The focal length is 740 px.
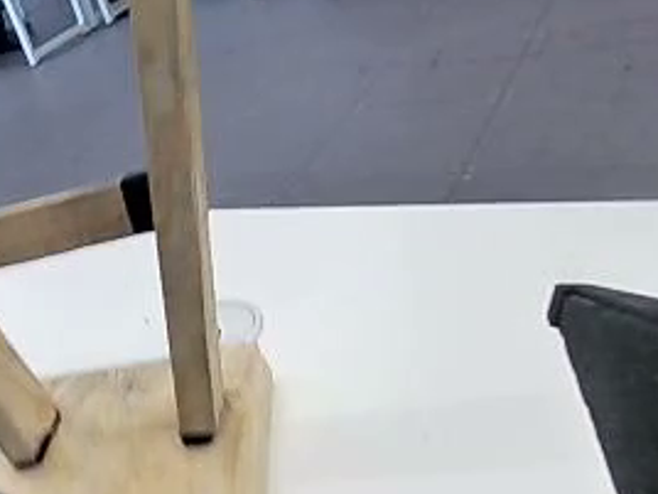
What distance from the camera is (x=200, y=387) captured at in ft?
0.973

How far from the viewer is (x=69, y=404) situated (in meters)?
0.366

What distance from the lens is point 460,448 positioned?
0.323 metres

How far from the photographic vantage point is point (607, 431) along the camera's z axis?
0.310ft

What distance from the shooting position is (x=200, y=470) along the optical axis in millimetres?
309

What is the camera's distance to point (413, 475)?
1.037ft
